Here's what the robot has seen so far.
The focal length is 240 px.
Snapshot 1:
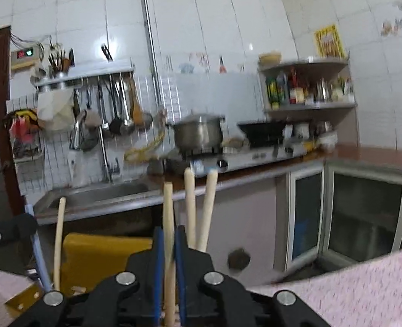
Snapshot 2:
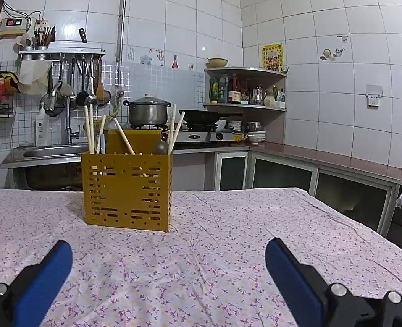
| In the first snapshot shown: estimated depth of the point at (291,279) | 121.5 cm |
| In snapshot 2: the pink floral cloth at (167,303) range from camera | 21.3 cm |
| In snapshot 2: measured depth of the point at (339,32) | 145.5 cm |
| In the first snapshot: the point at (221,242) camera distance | 105.7 cm |
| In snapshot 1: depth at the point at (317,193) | 122.1 cm |
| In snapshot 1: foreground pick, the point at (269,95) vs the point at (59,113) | the point at (59,113) |
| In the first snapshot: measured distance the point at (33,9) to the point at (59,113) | 83.9 cm |
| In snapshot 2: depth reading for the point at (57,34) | 119.4 cm |
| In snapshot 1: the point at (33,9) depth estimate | 98.9 cm |
